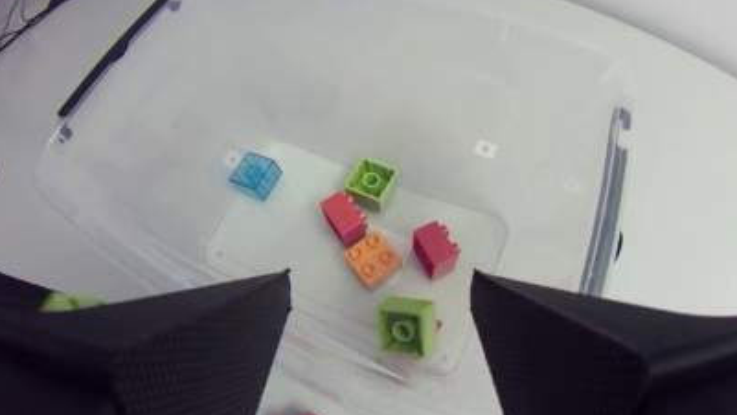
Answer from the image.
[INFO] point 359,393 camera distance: 0.125m.
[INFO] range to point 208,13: 0.255m.
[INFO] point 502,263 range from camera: 0.313m.
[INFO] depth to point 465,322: 0.296m.
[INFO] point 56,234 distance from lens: 0.368m.
